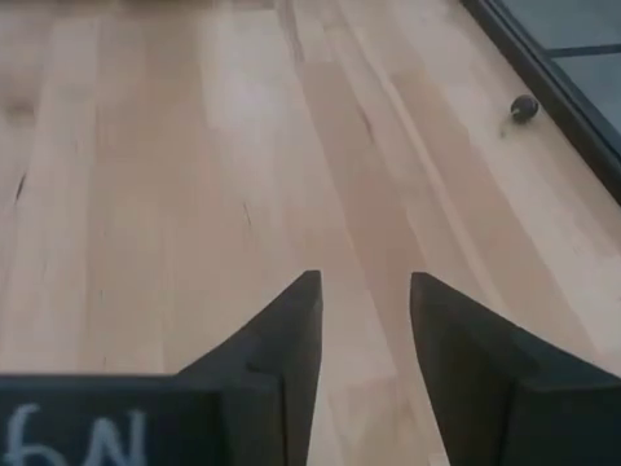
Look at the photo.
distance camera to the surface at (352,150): 14 in.
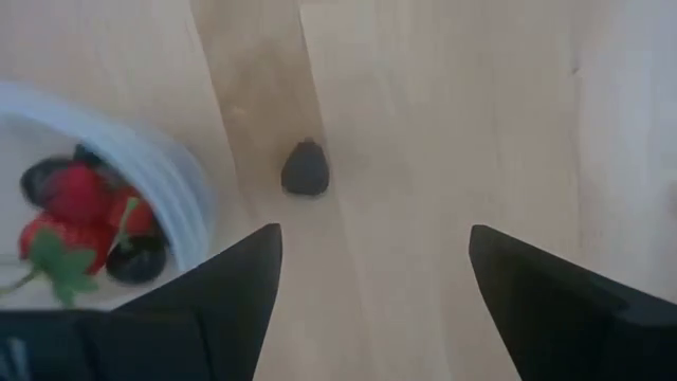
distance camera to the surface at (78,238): 5 in.
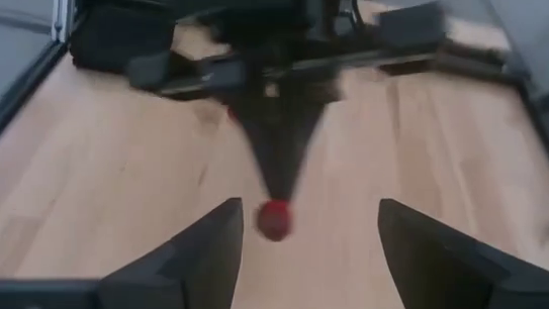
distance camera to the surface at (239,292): 12 in.
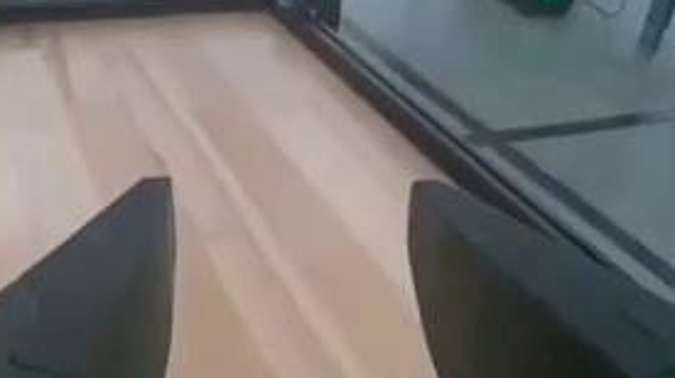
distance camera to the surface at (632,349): 3 in.
